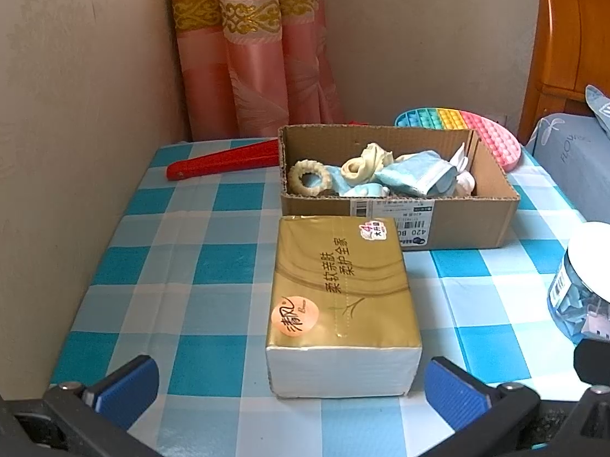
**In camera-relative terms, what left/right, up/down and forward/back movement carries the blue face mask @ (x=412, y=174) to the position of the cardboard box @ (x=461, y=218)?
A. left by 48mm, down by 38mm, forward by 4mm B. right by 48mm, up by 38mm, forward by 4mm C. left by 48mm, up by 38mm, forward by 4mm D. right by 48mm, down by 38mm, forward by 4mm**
D

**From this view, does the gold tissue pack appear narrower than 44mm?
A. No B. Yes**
A

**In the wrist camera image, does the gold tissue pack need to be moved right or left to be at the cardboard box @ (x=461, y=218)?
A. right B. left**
A

